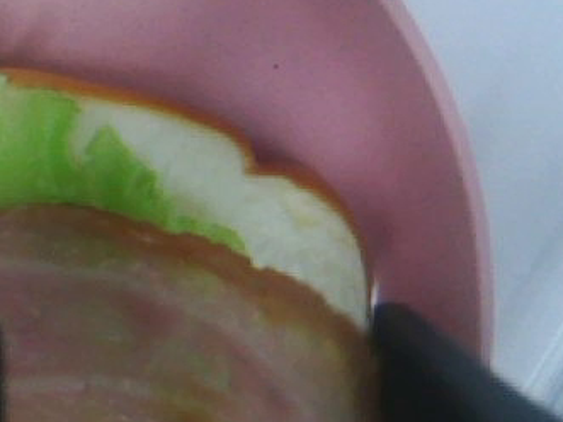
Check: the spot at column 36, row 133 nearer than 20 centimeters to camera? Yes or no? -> Yes
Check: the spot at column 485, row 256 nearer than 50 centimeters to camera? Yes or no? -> Yes
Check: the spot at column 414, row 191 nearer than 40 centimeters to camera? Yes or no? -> Yes
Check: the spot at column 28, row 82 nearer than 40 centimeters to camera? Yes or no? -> Yes
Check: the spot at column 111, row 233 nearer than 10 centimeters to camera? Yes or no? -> No
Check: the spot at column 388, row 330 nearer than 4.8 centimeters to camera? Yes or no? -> No
